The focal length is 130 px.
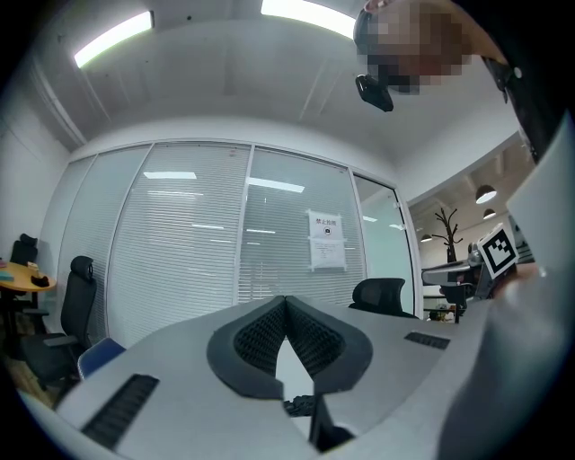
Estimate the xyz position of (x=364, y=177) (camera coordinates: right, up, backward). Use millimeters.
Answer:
(974, 678, -1493)

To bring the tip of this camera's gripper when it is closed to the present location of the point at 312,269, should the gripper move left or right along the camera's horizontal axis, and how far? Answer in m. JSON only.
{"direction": "right", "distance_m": 0.182}

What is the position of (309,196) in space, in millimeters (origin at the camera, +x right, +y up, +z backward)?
(202, 308, -1150)

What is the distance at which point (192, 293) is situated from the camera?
0.713 metres

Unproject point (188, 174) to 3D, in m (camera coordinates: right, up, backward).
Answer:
(-0.800, 0.465, -0.918)

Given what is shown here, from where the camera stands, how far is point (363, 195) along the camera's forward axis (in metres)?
1.403

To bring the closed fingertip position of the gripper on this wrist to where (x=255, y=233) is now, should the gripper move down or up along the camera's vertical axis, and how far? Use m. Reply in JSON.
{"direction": "up", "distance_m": 0.042}

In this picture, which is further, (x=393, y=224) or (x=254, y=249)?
(x=393, y=224)

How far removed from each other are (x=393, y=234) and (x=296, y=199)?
1.287 m

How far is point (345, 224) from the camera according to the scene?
1170 millimetres

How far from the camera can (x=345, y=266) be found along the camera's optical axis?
1.048 metres

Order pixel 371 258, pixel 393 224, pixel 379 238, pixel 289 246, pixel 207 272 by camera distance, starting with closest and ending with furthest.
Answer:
pixel 207 272, pixel 289 246, pixel 371 258, pixel 379 238, pixel 393 224

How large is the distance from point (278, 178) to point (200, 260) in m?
0.879

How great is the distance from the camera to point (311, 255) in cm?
99.5

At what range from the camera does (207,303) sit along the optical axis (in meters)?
0.723

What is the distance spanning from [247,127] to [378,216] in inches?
69.80

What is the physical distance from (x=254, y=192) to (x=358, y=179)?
1.238 meters

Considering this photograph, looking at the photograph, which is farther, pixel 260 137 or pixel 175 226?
pixel 260 137

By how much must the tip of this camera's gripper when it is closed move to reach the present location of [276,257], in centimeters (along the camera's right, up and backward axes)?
(-7.8, -12.6, -81.7)

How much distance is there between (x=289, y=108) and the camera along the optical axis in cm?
150.7

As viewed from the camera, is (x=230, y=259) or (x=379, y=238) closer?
(x=230, y=259)

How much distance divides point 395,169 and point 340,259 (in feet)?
6.621

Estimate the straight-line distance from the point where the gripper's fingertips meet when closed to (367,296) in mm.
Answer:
725

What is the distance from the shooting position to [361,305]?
648 mm

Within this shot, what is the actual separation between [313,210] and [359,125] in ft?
6.525

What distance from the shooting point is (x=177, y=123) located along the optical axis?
1.018 m

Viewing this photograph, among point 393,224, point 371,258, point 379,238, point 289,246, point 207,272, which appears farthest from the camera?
point 393,224
